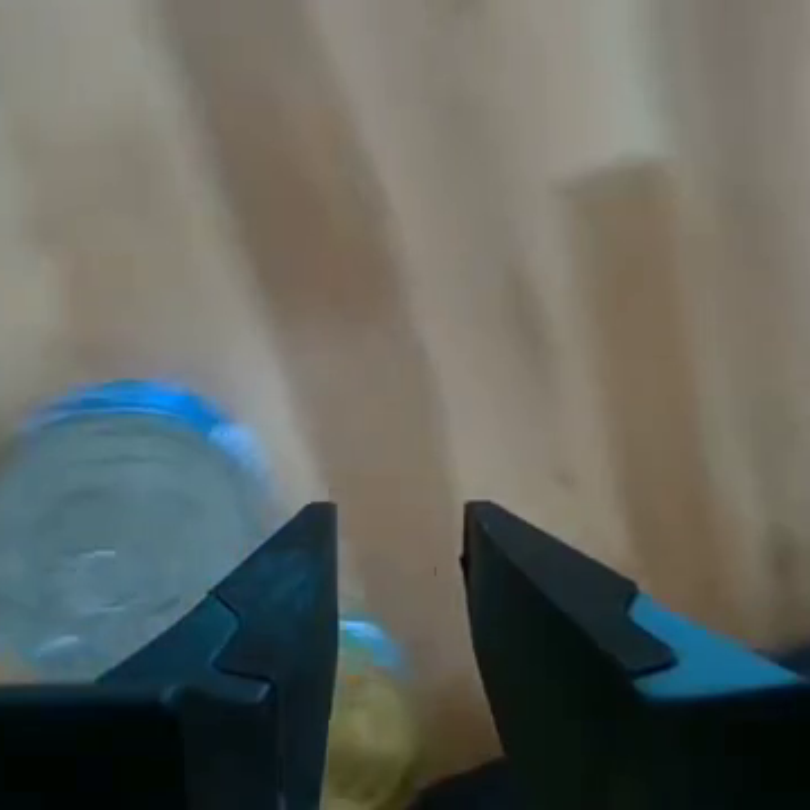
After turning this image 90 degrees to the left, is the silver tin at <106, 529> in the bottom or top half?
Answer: Bottom.
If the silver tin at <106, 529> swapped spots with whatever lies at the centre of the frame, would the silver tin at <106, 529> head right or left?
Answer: Right.
